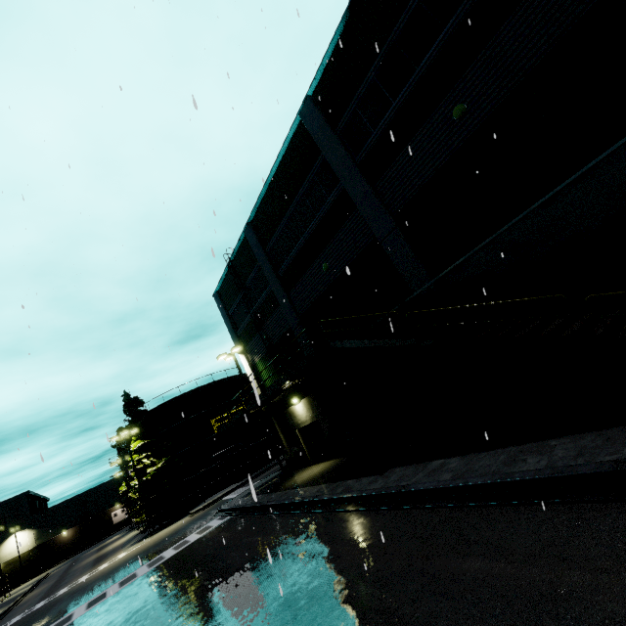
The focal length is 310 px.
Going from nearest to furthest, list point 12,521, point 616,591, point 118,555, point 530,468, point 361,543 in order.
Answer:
point 616,591
point 530,468
point 361,543
point 118,555
point 12,521

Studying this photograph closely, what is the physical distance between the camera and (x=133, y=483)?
154ft

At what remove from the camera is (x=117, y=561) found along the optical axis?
25141 mm

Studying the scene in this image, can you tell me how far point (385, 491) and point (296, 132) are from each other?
1537 centimetres

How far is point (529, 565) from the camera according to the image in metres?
4.37

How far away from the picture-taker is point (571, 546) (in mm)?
4328

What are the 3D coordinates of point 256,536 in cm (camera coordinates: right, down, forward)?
(-223, 884, 1238)

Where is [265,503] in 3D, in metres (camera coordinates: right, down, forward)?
(-2.44, 9.79, 16.11)

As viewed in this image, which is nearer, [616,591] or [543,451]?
[616,591]

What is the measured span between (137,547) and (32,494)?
63.1m

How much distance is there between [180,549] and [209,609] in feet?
38.5

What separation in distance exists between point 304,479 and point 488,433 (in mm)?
10914

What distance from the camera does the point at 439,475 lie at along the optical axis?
821 centimetres

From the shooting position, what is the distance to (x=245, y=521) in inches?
625

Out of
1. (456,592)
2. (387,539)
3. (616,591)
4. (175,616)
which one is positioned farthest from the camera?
(175,616)

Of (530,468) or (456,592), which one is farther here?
(530,468)

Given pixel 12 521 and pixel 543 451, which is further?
pixel 12 521

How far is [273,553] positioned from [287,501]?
4.45 meters

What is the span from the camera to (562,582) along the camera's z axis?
388cm

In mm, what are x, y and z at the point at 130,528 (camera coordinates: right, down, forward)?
(-31709, 37489, 54406)

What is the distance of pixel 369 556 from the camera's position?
6754mm

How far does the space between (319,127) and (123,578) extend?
1018 inches

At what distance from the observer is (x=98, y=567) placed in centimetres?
2781
